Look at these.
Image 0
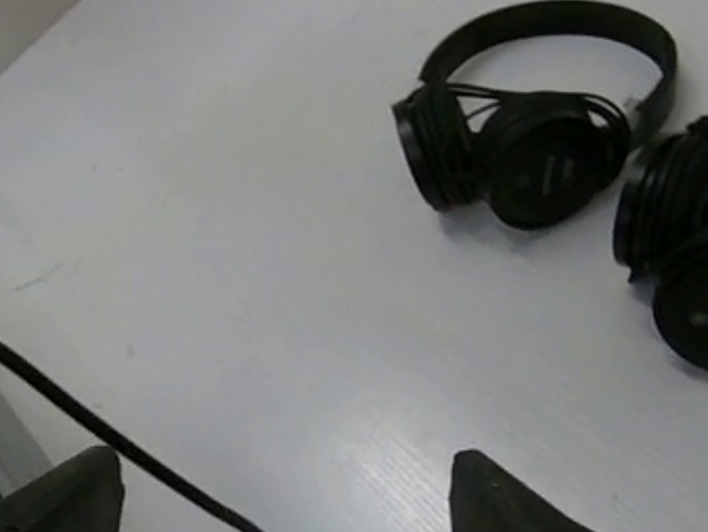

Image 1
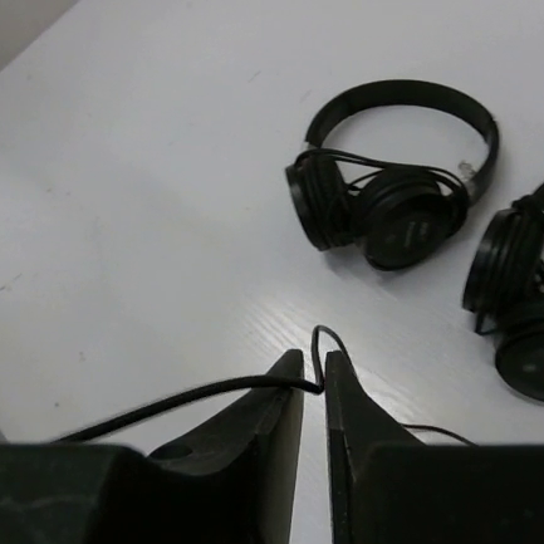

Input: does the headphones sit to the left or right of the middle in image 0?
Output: right
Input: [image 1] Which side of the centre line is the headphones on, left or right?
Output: right
